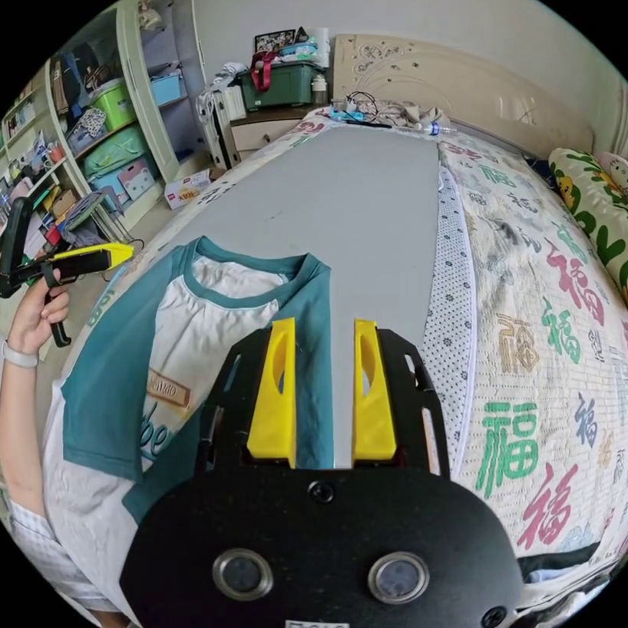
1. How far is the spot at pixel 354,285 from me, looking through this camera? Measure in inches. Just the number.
11.3
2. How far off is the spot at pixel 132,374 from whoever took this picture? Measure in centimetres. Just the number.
22.7
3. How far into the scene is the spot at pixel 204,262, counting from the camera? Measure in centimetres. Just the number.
31.7
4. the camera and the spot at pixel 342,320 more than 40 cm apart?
No
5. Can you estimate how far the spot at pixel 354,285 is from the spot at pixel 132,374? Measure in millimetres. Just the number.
324
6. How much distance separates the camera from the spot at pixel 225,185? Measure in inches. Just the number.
21.0
